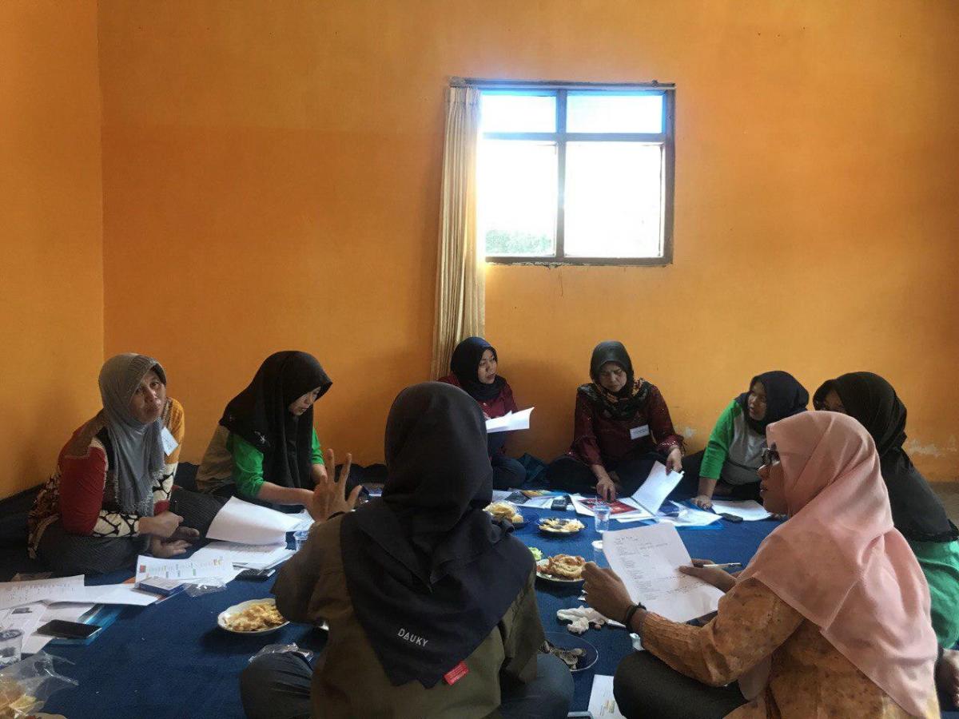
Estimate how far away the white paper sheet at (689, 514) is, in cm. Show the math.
Opposite edges: (659, 511), (719, 520)
Real span across the line of sight ≈ 29.2 cm
Span in the image = √((719 - 659)² + (520 - 511)²) = 61 px
Focal length ≈ 690 px
Distance = focal length · real span / span in the image = 690 · 29.2 / 61 = 330.3 cm
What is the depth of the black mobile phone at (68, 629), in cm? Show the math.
Opposite edges: (40, 626), (94, 634)
Real span across the line of sight ≈ 16.2 cm
Span in the image = √((94 - 40)² + (634 - 626)²) = 55 px
Distance = focal length · real span / span in the image = 690 · 16.2 / 55 = 203.2 cm
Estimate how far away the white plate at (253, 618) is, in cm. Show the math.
Opposite edges: (217, 625), (282, 616)
Real span across the line of sight ≈ 20.1 cm
Span in the image = √((282 - 217)² + (625 - 616)²) = 66 px
Distance = focal length · real span / span in the image = 690 · 20.1 / 66 = 210.1 cm
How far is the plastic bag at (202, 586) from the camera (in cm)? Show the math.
Opposite edges: (184, 592), (224, 582)
Real span across the line of sight ≈ 14.2 cm
Span in the image = √((224 - 184)² + (592 - 582)²) = 41 px
Distance = focal length · real span / span in the image = 690 · 14.2 / 41 = 239.0 cm
